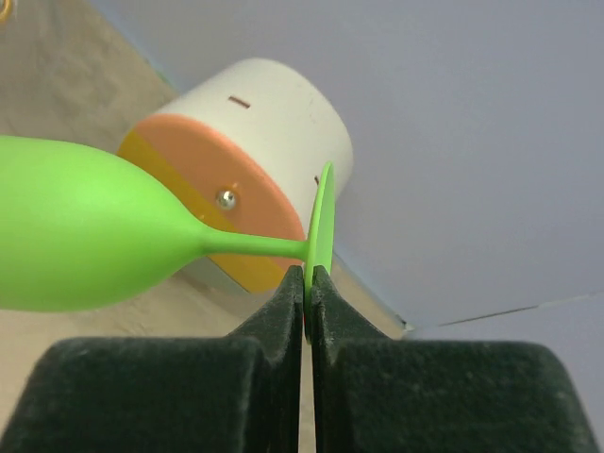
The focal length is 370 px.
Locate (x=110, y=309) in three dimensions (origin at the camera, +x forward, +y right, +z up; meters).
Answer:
(0.445, -0.239, -0.094)

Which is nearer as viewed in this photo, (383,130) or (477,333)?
(383,130)

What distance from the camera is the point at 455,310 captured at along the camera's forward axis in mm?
712

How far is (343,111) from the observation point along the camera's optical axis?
0.54 metres

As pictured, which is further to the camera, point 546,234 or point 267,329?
point 546,234

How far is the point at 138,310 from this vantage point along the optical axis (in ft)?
1.52

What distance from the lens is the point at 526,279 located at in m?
0.60

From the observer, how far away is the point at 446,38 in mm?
430

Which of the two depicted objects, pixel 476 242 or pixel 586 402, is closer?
pixel 586 402

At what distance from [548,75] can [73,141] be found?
1.939 ft

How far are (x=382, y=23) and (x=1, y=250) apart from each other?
1.491 ft

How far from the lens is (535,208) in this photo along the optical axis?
0.52m

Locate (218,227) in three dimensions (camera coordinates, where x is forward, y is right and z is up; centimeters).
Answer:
(39.3, -9.5, 0.4)

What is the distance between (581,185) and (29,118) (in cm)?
71.1

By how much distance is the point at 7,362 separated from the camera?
370mm

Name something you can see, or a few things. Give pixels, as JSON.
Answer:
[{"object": "lime-green plastic wine glass", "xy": [85, 236]}]

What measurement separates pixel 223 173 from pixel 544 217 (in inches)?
17.79

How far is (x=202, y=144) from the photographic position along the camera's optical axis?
330 millimetres
